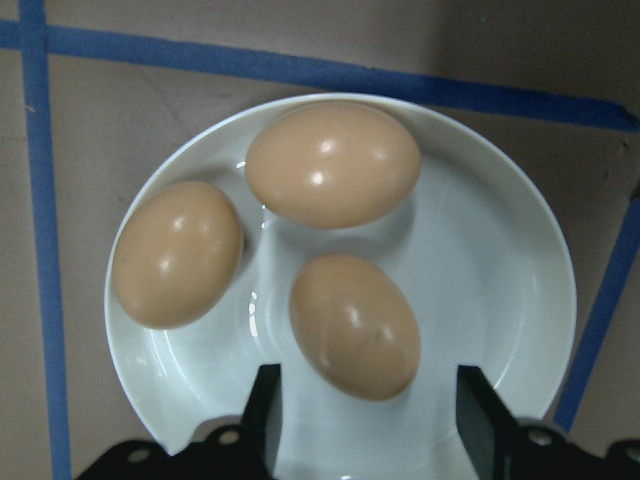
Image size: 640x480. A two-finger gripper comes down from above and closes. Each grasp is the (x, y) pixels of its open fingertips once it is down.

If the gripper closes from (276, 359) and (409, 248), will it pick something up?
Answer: Yes

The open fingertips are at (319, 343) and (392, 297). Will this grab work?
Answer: No

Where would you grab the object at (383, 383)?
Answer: [[298, 369], [416, 268]]

